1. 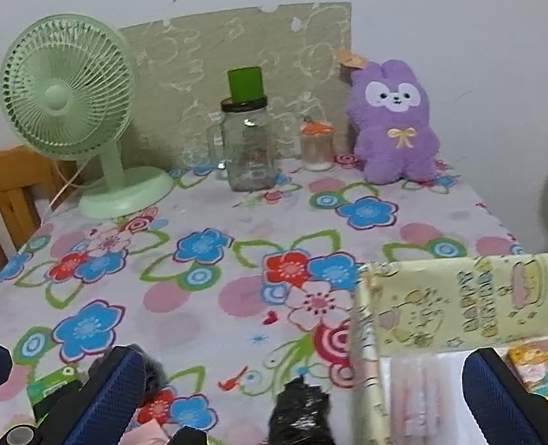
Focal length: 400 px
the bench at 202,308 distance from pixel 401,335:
20 cm
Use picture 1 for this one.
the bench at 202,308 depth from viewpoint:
40 cm
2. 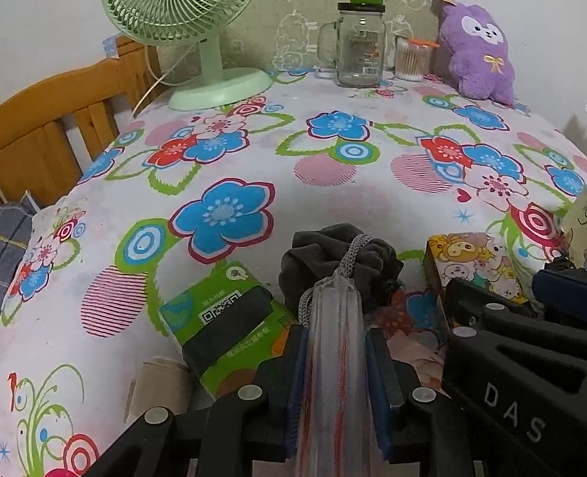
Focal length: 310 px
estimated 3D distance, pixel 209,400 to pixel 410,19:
66 cm
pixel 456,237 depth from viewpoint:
16 cm
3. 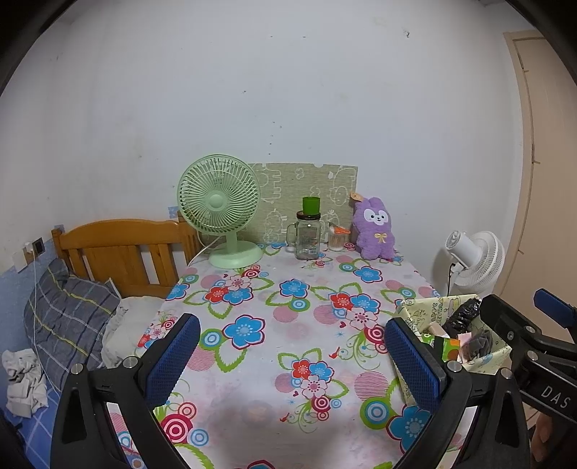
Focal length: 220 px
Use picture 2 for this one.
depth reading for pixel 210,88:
43 cm
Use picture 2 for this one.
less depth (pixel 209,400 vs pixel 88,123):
pixel 209,400
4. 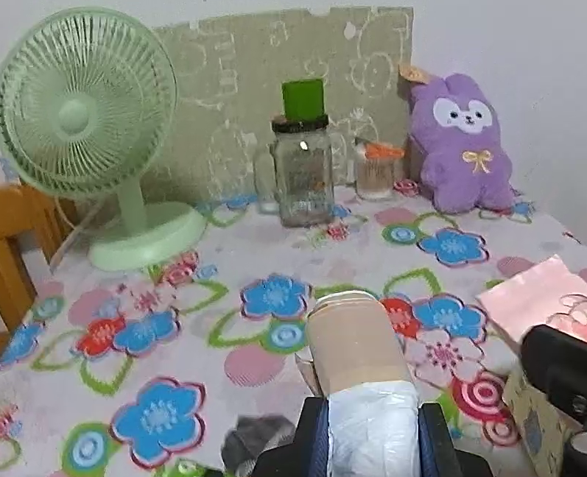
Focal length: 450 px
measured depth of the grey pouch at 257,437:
27 cm
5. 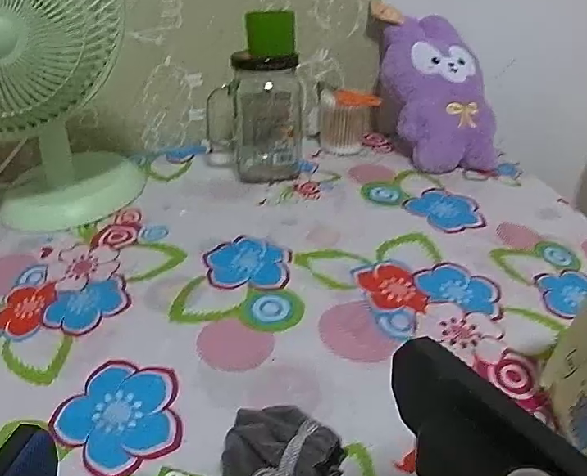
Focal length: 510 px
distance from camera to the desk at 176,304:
38 cm
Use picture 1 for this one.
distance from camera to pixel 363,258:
45 cm
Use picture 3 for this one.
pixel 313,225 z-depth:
65 cm
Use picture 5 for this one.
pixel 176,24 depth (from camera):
59 cm
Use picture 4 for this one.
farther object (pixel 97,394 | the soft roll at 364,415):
pixel 97,394
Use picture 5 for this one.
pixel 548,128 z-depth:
79 cm
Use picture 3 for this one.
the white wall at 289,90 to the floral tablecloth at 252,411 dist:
84 cm
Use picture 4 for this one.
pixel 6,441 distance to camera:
32 cm
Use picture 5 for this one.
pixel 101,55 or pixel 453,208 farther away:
pixel 453,208
